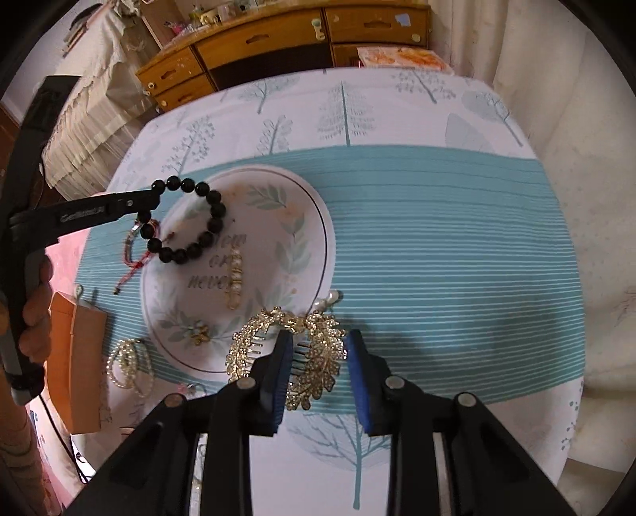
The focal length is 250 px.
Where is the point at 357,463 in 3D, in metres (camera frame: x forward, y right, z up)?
(0.129, 0.026, -0.131)

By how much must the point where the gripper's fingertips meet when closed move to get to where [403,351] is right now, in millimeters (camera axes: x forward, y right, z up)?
(20, 55, -16)

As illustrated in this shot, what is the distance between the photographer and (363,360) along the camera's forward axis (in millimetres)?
94

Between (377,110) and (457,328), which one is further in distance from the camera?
(377,110)

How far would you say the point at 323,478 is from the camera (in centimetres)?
12.8

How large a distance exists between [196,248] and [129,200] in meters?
0.077

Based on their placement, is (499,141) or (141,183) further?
(141,183)

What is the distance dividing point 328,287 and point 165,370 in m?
0.164

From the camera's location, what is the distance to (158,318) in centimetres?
19.2

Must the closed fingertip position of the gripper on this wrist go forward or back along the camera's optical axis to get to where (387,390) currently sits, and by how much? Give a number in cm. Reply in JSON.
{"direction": "back", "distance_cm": 5.6}

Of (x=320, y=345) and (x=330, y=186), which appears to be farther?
(x=330, y=186)

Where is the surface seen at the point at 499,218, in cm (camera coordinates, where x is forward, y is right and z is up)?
(16.4, 15.5, 4.7)

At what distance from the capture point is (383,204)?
0.186 metres

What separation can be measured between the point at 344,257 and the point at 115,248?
299mm

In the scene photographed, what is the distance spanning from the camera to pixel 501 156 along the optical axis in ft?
0.596

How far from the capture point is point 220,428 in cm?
5.4

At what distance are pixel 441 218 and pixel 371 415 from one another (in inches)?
6.36

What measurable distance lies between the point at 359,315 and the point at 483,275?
100 millimetres

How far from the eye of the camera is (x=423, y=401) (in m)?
0.067

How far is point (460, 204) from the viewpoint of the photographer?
0.175 m

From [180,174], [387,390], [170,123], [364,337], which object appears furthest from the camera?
[170,123]

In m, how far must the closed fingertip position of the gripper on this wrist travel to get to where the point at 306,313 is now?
0.042

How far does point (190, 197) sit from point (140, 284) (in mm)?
110

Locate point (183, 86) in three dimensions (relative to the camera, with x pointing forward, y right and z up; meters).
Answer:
(0.690, -0.587, 0.808)

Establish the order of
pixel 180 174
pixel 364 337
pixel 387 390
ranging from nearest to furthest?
pixel 387 390 < pixel 364 337 < pixel 180 174

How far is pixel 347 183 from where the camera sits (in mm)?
199

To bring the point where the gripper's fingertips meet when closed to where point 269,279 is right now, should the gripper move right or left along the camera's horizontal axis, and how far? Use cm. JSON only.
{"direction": "left", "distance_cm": 3.9}
